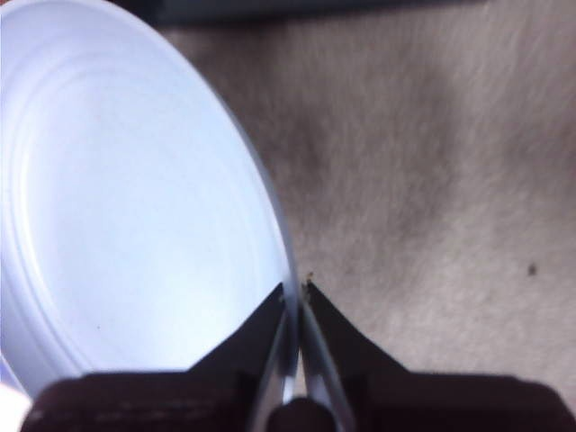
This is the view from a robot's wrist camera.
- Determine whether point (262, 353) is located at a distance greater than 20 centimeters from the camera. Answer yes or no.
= no
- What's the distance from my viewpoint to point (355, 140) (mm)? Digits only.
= 216
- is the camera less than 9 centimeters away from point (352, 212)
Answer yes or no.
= no
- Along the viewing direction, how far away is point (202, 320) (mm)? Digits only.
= 167
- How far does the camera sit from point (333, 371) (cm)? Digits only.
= 8.1
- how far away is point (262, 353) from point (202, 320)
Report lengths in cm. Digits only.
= 8.7
